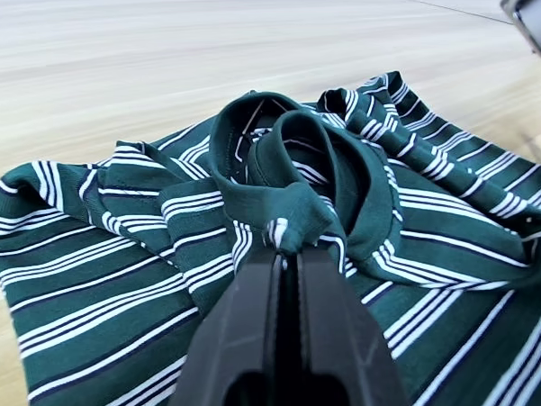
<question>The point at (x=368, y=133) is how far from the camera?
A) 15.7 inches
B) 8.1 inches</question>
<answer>B)</answer>
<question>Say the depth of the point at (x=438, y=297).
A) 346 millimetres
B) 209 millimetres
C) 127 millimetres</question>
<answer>C)</answer>
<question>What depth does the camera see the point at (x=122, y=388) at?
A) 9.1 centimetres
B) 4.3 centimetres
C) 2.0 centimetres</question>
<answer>A)</answer>
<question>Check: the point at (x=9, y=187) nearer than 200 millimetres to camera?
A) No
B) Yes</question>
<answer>B)</answer>
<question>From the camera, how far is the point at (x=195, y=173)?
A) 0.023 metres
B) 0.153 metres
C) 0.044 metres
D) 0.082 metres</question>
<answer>B)</answer>
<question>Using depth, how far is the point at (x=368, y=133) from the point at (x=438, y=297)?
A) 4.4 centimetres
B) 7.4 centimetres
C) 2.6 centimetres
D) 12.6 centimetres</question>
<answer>D)</answer>
